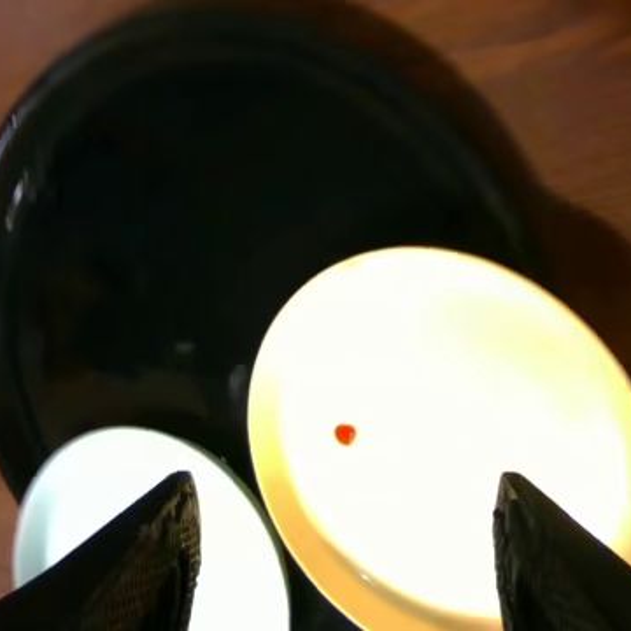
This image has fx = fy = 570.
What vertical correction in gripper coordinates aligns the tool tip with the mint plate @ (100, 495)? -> down by 17.7 centimeters
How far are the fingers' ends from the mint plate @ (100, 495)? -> approx. 30.5 centimeters
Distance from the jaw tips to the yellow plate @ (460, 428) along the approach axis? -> approx. 14.1 centimeters
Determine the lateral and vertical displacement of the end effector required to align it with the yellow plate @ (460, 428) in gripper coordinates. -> right by 5.3 centimeters / down by 8.3 centimeters
